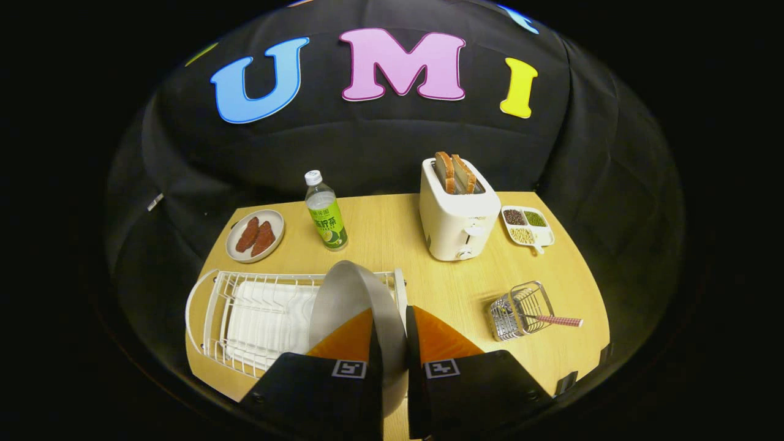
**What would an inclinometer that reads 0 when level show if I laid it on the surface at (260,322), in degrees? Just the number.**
2

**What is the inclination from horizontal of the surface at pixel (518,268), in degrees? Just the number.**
0

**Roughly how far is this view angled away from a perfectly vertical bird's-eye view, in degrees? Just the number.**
43

